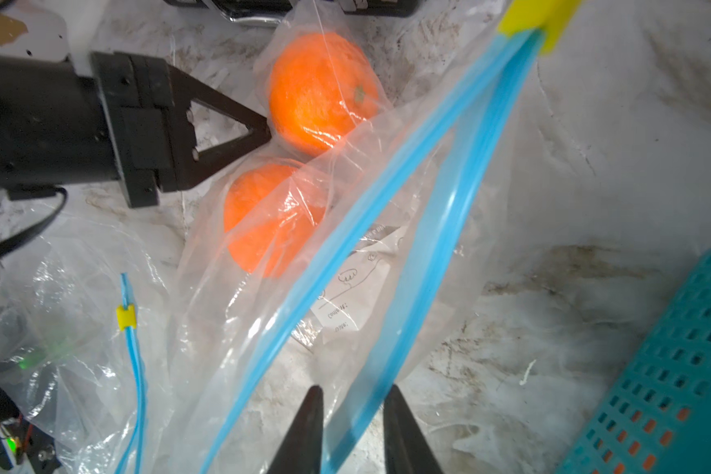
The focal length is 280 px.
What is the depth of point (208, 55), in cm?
29.7
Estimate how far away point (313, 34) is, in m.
0.17
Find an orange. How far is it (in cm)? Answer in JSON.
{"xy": [322, 79], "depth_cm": 16.7}
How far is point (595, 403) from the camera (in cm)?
16.7
